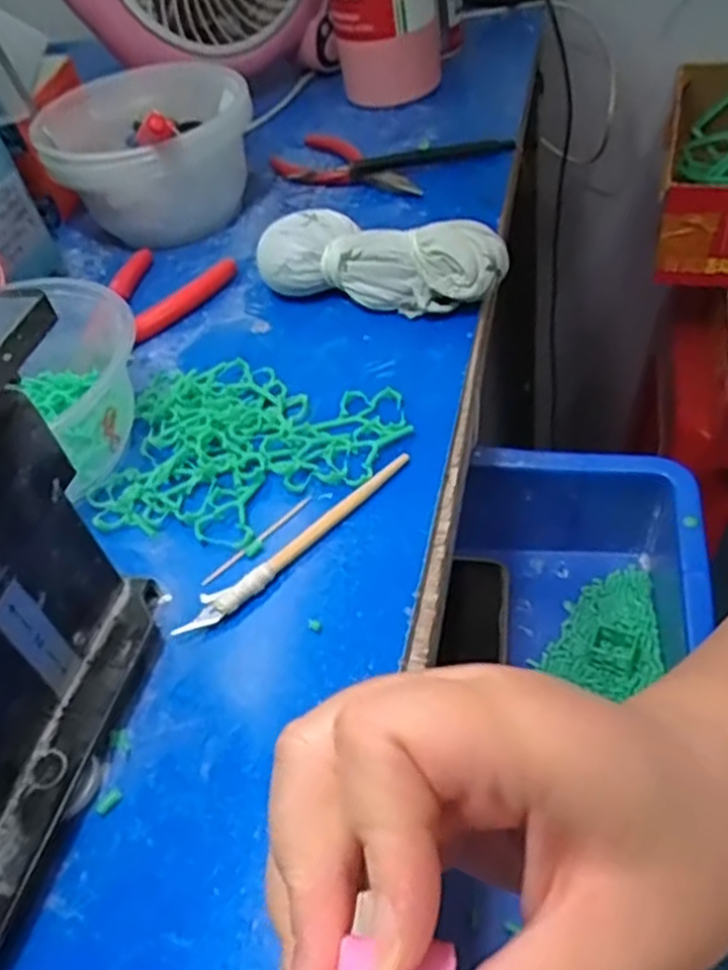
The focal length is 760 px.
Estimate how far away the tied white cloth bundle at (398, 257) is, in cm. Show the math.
Edges: (256, 255), (506, 274)
Real size ≈ 13.7 cm
Size in the image = √((506 − 256)² + (274 − 255)²) = 251 px
Distance from the camera = focal length × real size / size in the image = 760 × 13.7 / 251 = 41.5 cm
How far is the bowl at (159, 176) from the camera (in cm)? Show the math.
Edges: (29, 138), (244, 138)
Real size ≈ 14.0 cm
Size in the image = 244 − 29 = 215 px
Distance from the camera = focal length × real size / size in the image = 760 × 14.0 / 215 = 49.5 cm
